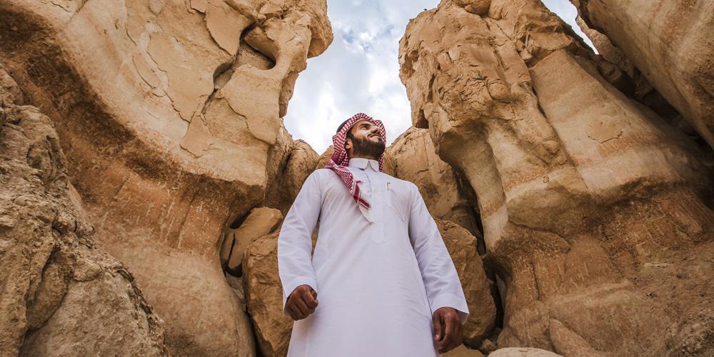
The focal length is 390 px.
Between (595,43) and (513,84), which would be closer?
(513,84)

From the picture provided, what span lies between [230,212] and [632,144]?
4.86 metres

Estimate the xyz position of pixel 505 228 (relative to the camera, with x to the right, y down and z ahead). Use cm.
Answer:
(203, 69, 528)

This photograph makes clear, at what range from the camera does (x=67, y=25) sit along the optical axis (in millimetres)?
3549

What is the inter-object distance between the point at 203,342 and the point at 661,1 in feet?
17.9

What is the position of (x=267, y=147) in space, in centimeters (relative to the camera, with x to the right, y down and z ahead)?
(-123, -43, 534)

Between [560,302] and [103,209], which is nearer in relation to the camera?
[103,209]

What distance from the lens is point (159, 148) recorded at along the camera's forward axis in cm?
423

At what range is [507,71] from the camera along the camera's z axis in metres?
6.29

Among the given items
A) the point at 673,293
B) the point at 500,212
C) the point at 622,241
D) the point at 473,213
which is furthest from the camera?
the point at 473,213

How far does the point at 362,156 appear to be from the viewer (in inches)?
145

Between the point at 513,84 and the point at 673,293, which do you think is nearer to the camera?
the point at 673,293

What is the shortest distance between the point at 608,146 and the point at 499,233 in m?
1.73

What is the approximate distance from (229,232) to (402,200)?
2.68 metres

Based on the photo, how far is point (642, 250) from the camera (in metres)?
4.21

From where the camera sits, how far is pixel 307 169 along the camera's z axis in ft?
26.0

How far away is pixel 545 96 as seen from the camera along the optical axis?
589cm

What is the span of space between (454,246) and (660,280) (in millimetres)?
2099

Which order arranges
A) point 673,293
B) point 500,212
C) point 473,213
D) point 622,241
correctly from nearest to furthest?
point 673,293 → point 622,241 → point 500,212 → point 473,213

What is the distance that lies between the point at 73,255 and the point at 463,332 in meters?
4.03

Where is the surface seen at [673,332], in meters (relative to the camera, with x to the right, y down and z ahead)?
(2.63, 1.28, 3.22)

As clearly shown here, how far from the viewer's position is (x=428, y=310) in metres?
2.49

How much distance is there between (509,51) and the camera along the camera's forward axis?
6.69m
